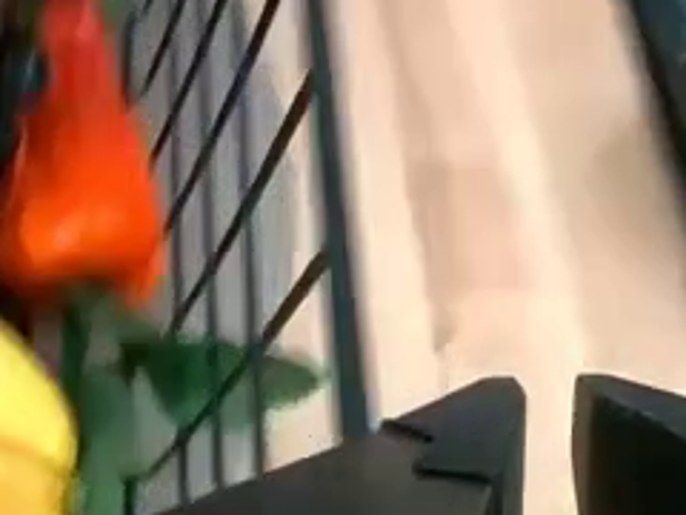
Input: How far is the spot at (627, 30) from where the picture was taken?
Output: roughly 35.3 cm
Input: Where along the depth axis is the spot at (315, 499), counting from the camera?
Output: roughly 6.4 cm
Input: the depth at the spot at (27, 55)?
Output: roughly 21.3 cm
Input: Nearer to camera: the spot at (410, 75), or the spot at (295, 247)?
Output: the spot at (295, 247)
